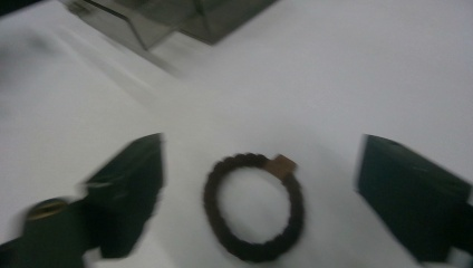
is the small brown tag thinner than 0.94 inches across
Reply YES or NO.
YES
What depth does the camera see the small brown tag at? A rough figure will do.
6 inches
